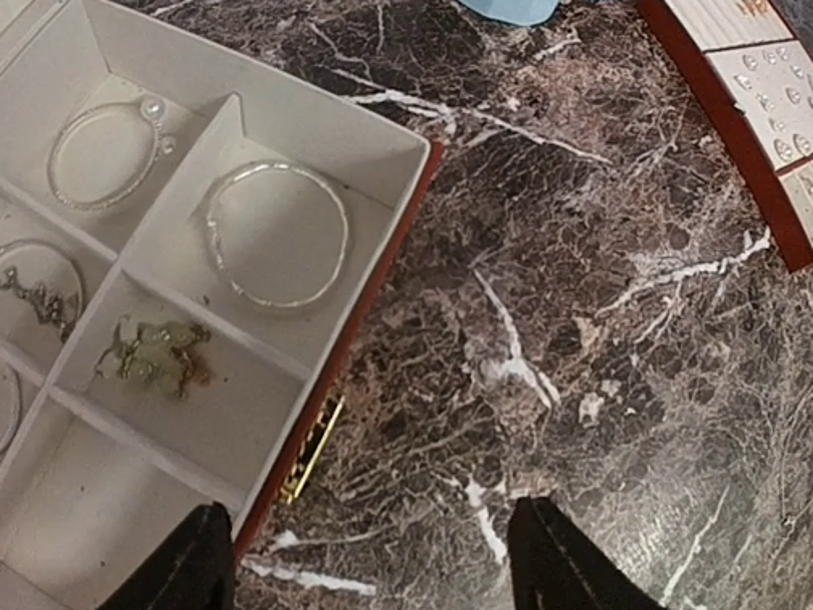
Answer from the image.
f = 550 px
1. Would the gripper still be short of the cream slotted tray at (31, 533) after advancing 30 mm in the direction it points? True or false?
true
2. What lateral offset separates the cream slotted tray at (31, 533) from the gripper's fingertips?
left 138 mm
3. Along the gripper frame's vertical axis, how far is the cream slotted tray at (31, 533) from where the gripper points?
down 96 mm
